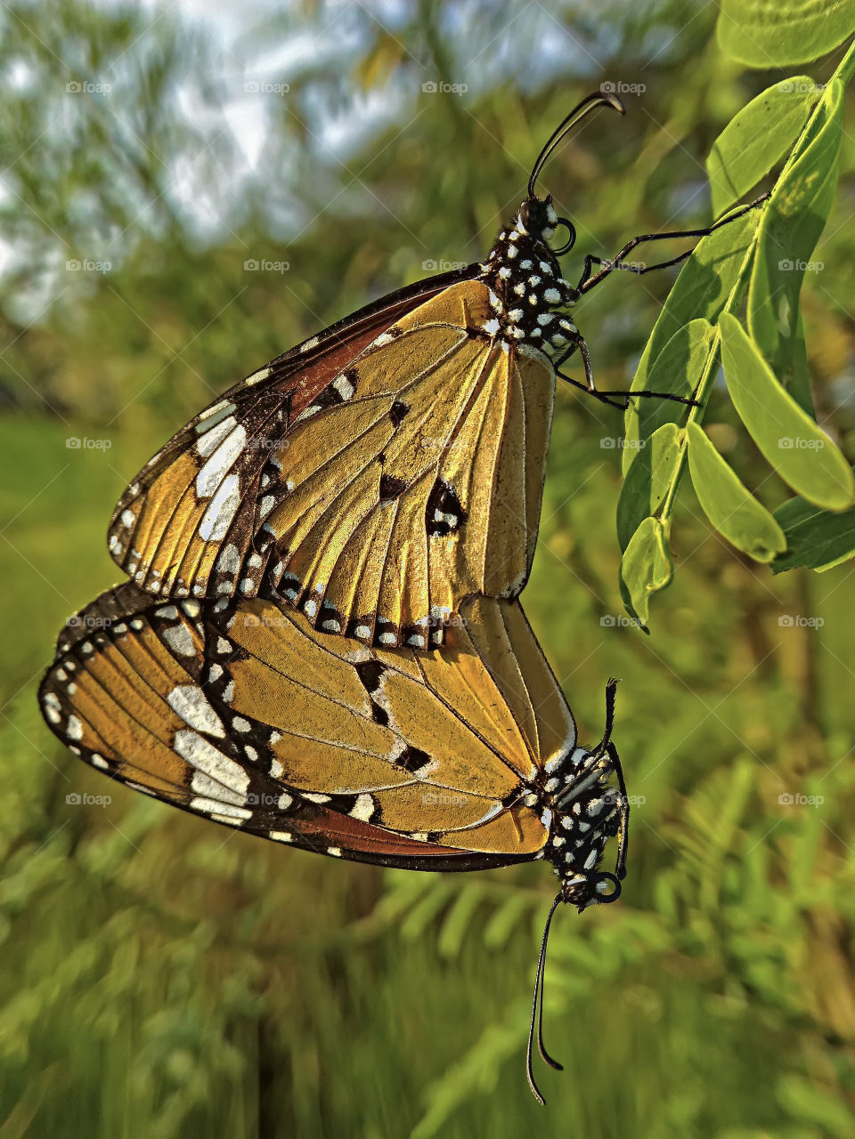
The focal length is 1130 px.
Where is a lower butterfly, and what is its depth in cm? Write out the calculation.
Pixel: (346, 739)
Opposite edges: (53, 661), (623, 811)
Span in pixels = sqrt((623 - 53)^2 + (811 - 661)^2) = 589 px
True span: about 4.1 cm
Distance = focal length * true span / span in pixels = 1130 * 4.1 / 589 = 7.9 cm
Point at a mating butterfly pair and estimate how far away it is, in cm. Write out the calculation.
Pixel: (362, 594)
Opposite edges: (288, 841), (582, 102)
Span in pixels = sqrt((582 - 288)^2 + (841 - 102)^2) = 795 px
True span: about 5.3 cm
Distance = focal length * true span / span in pixels = 1130 * 5.3 / 795 = 7.5 cm
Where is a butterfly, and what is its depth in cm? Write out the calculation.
Pixel: (382, 448)
Opposite edges: (158, 594), (756, 203)
Span in pixels = sqrt((756 - 158)^2 + (594 - 203)^2) = 714 px
True span: about 4.6 cm
Distance = focal length * true span / span in pixels = 1130 * 4.6 / 714 = 7.3 cm
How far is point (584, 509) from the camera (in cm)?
11.3
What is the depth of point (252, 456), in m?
0.072
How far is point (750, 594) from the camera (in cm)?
11.4
